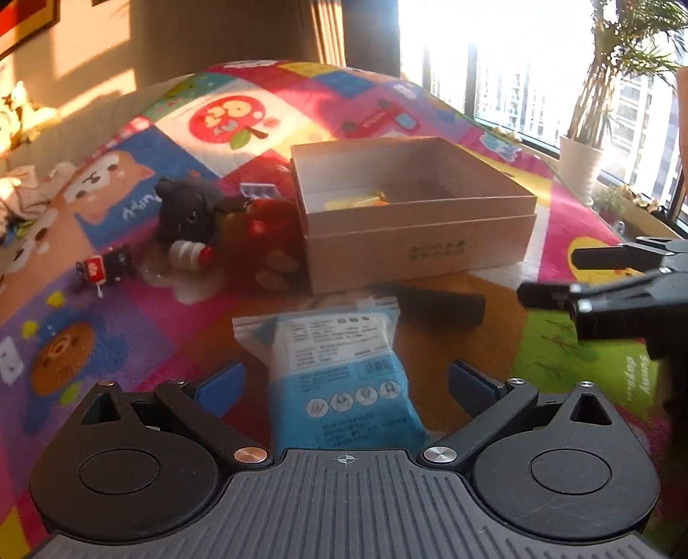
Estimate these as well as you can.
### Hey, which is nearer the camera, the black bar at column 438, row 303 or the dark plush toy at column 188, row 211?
the black bar

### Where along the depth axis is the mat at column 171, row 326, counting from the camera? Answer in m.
0.225 m

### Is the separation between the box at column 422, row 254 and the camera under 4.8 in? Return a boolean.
false

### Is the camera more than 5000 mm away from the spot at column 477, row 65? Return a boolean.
false

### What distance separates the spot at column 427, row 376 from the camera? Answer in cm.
18.7 cm

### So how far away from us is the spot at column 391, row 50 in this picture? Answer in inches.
40.4 in

